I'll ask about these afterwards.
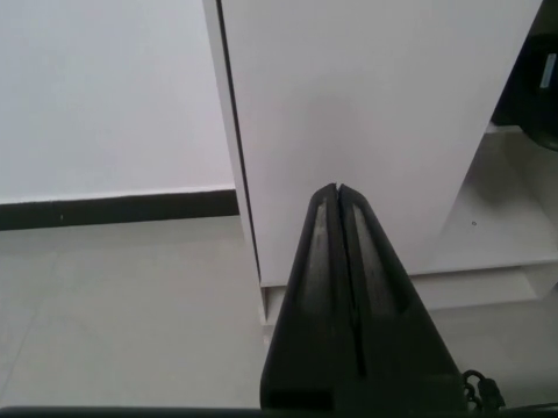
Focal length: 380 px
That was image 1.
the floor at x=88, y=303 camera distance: 56.7 centimetres
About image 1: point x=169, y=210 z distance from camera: 63.4 centimetres
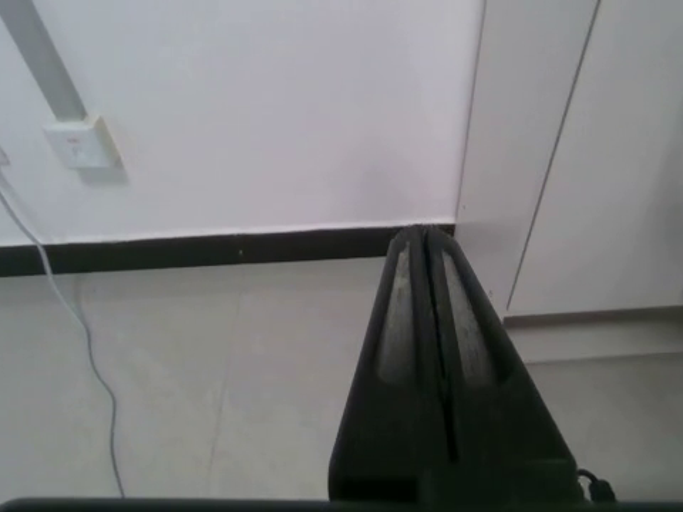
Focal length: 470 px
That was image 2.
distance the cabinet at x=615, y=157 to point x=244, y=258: 50.1 centimetres
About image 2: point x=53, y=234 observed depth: 66.7 centimetres
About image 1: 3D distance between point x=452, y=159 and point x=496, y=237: 23.0 centimetres
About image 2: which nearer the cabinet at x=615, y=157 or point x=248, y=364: The cabinet at x=615, y=157
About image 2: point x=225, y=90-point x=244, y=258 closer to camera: Point x=225, y=90
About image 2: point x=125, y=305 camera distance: 68.0 centimetres
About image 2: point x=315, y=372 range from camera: 60.0 centimetres
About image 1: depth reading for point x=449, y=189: 35.0 centimetres
